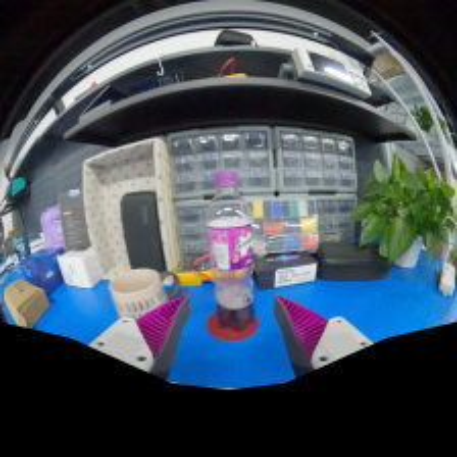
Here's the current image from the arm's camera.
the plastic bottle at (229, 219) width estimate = 54 mm
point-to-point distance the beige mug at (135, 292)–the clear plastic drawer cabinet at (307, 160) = 495 mm
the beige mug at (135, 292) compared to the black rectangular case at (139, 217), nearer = the beige mug
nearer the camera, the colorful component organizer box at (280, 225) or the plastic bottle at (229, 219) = the plastic bottle
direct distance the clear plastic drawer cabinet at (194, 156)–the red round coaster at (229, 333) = 406 mm
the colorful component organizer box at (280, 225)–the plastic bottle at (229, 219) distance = 246 mm
